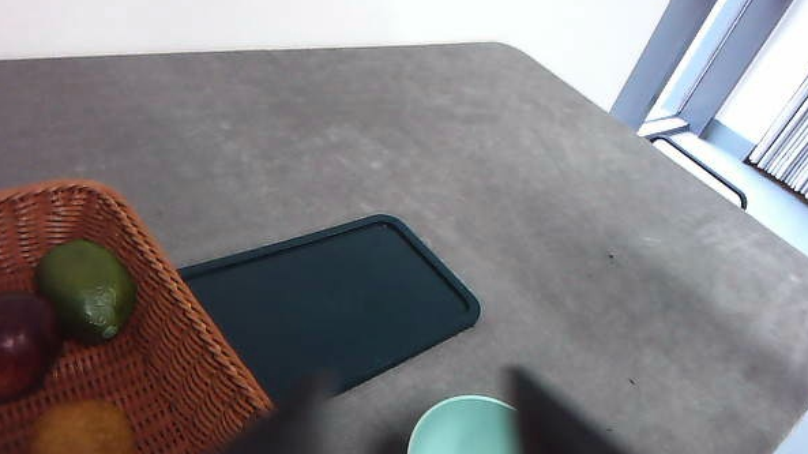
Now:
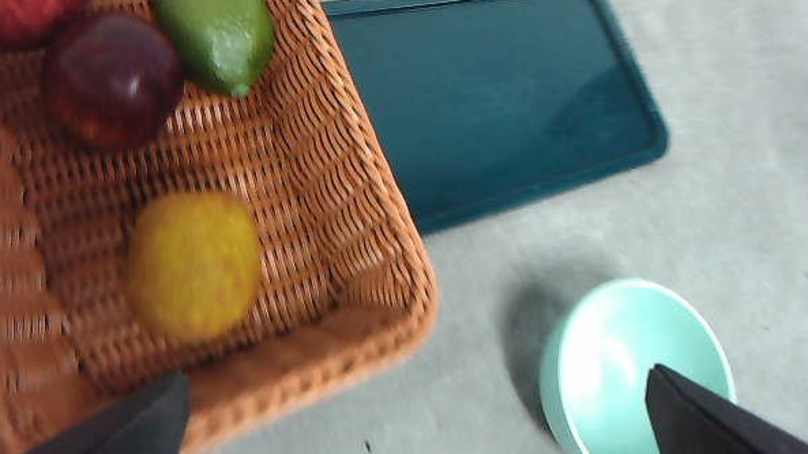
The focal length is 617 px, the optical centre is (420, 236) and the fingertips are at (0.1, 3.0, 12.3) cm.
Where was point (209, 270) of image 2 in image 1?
out of view
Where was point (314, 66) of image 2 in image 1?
[167, 301]
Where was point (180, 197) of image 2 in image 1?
[62, 406]
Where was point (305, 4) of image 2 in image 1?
[156, 262]
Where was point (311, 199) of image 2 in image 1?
[179, 403]
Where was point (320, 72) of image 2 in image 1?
[173, 303]
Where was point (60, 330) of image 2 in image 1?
out of view
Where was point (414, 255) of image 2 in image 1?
[263, 408]
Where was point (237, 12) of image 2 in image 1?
[102, 276]
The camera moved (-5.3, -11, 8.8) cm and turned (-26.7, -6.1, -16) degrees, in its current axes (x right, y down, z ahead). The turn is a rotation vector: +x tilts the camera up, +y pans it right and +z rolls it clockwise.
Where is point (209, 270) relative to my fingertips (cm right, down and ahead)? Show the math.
Same point in image 1: out of view, so can't triangulate
Estimated depth ≈ 27.6 cm
Right of the camera = (x − centre x) × depth / focal length = (209 − 420) × 27.6 / 617 = -9.4 cm
Down from the camera = (y − centre y) × depth / focal length = (270 − 236) × 27.6 / 617 = 1.5 cm
Offset = (right, down, depth) − fingertips = (-9.4, 1.5, 27.6) − (0.1, 3.0, 12.3) = (-9.5, -1.5, 15.3) cm
Between the fingers? no
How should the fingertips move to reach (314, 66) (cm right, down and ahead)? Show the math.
Same point in image 1: (167, 301)
Lens distortion: small
With the camera's turn undone = (167, 301) rotated by (26.7, 6.1, 16) degrees = (256, -60)
Parallax in y = -60 − 66 = -126 px
Pixels from centre = -60 − 236 = -296 px
Depth = (focal length × move down − pixels from centre × move ahead) / parallax = (617 × (-11) − (-296) × 8.8) / (-126) = (-6787 − (-2604.8)) / (-126) = -4182.2 / (-126) = 33.2 cm
Right of the camera = (x − centre x) × depth / focal length = (314 − 420) × 33.2 / 617 = -5.7 cm
Down from the camera = (y − centre y) × depth / focal length = (66 − 236) × 33.2 / 617 = -9.1 cm
Offset = (right, down, depth) − fingertips = (-5.7, -9.1, 33.2) − (0.1, 3.0, 12.3) = (-5.8, -12.1, 20.9) cm
Between the fingers? no
